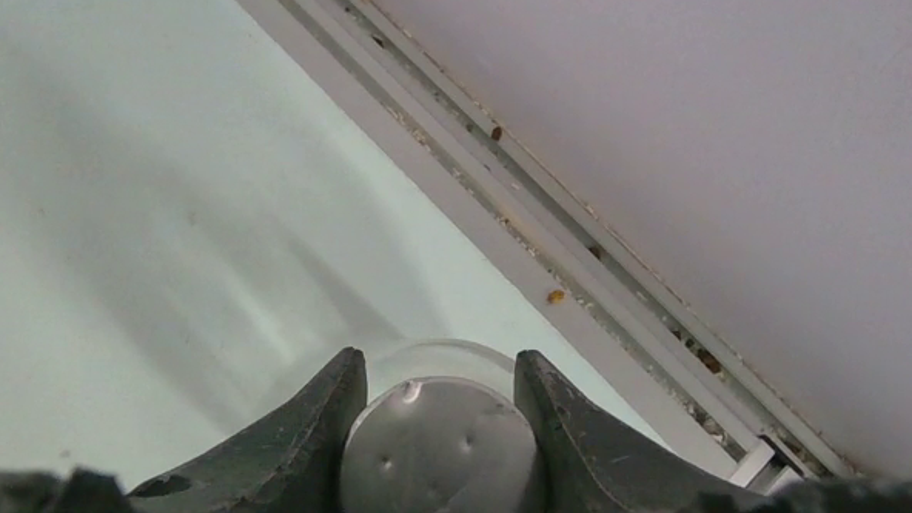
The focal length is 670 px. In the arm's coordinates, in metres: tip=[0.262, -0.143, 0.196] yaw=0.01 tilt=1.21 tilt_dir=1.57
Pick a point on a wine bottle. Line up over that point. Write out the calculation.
Wine bottle: at (442, 489)
Spot straight below the gripper: (440, 445)
Error right in the picture ≈ 0.000 m
Error up in the picture ≈ -0.028 m
Picture right, in the arm's axes = (cos(yaw), sin(yaw)) = (cos(0.01), sin(0.01)) = (1.000, 0.010)
Picture up, in the arm's axes = (-sin(yaw), cos(yaw)) = (-0.010, 1.000)
Move = error right · picture right + error up · picture up = 0.000 · (1.000, 0.010) + (-0.028) · (-0.010, 1.000) = (0.000, -0.028) m
New position = tip + move = (0.262, -0.143) + (0.000, -0.028) = (0.262, -0.171) m
Length of the move = √(0.000² + (-0.028)²) = 0.028 m
Lined up to begin with (within 0.02 m)? 0.028 ≥ 0.02, so no
